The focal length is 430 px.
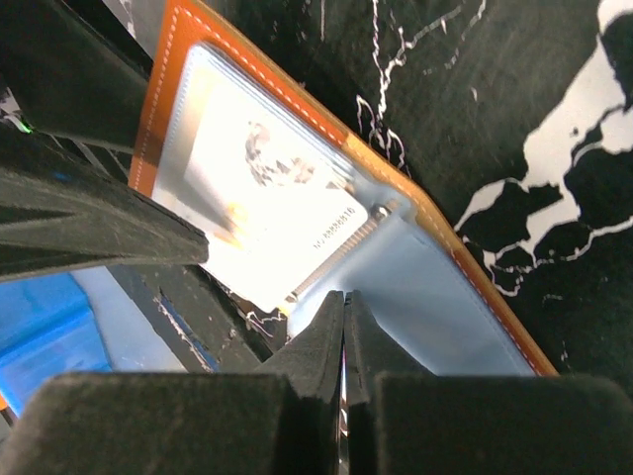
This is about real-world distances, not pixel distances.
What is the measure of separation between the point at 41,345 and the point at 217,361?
0.302 meters

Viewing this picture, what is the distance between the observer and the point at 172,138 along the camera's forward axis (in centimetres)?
14.1

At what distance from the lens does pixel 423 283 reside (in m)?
0.123

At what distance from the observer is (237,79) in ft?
0.368

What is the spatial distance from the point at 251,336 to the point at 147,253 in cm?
13.5

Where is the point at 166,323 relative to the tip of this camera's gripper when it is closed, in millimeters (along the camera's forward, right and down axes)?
(190, -124, 45)

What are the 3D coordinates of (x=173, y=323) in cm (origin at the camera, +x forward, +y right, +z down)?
(32.5, -10.5, 6.4)

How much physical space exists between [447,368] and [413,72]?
8.8cm

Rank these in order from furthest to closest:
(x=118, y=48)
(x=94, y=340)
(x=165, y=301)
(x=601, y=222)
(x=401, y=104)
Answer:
(x=94, y=340) → (x=165, y=301) → (x=118, y=48) → (x=401, y=104) → (x=601, y=222)

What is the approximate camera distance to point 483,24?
0.089 m

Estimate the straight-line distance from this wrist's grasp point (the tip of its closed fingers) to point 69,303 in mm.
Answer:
462

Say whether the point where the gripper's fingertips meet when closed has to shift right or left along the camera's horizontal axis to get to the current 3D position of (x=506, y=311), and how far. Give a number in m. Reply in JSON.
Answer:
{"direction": "right", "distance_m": 0.042}

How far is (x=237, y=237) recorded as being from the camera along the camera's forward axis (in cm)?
15.5

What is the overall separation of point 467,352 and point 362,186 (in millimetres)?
59

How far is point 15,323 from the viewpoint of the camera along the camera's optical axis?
471 mm

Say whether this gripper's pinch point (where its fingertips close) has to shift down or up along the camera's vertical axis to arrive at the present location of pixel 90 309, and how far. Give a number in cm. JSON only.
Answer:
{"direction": "down", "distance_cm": 6.4}

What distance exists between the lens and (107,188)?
0.396 feet

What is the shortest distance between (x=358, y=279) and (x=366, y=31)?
0.072 meters

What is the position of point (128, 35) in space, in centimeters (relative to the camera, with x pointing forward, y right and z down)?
(14.1, -6.0, -6.4)

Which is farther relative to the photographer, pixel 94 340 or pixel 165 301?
pixel 94 340

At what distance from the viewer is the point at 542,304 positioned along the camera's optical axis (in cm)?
10.7

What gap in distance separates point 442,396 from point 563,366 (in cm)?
9.9

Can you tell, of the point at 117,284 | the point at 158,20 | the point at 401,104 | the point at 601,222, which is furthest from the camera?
the point at 117,284

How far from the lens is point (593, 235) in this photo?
90mm

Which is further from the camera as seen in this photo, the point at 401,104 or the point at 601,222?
the point at 401,104

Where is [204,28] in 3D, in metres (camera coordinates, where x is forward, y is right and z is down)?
(0.111, -0.028, -0.053)
